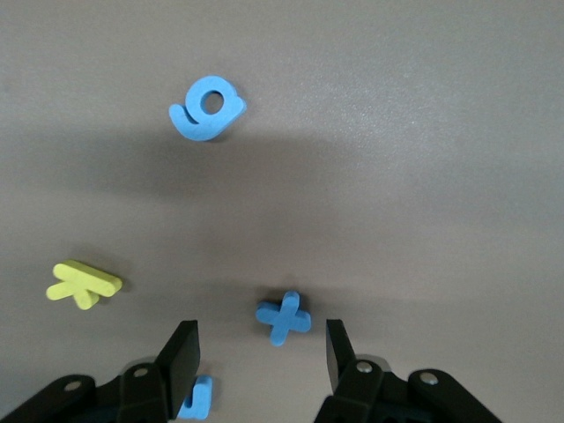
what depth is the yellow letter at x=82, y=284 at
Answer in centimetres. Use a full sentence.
The yellow letter at x=82, y=284 sits 17.7 cm from the camera.
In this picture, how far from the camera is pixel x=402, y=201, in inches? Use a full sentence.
Looking through the camera, pixel x=402, y=201 is about 6.8 in away.
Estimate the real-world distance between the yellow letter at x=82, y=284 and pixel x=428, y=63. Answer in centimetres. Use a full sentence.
From the yellow letter at x=82, y=284 to pixel x=428, y=63 it is 20.5 cm.
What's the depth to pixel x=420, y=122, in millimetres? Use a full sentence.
The distance from the camera to pixel x=420, y=122 is 164 mm.
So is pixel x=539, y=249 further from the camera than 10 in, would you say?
no
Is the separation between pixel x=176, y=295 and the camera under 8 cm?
no
